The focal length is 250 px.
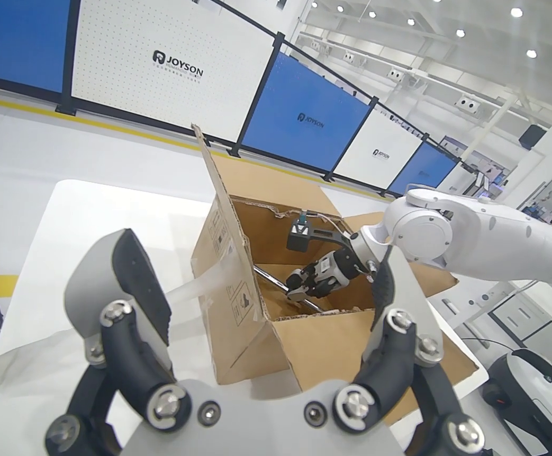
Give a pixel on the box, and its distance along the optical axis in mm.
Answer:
(246, 348), 284 mm

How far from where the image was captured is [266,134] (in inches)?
108.05

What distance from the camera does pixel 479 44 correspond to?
5016 mm

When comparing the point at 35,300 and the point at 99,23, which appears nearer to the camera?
the point at 35,300

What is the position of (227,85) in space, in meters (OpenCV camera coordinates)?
(-0.428, -1.272, 2.239)

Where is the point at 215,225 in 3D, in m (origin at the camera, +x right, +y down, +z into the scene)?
(-0.094, -0.004, 0.389)

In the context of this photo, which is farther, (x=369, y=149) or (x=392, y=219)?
(x=369, y=149)

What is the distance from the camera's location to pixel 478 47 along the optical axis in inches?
199.70

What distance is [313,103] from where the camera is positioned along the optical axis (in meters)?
2.699

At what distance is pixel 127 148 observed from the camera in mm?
1903

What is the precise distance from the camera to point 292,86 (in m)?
2.499

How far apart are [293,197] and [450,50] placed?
715.5cm

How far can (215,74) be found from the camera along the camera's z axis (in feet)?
6.996

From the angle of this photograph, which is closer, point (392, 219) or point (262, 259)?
point (392, 219)

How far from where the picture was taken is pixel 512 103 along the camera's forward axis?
4.804 metres

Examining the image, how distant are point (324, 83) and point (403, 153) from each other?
1784mm

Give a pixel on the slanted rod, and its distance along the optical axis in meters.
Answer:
(273, 279), 0.514 meters

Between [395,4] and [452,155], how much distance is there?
3.796 m

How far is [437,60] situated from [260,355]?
7.345m
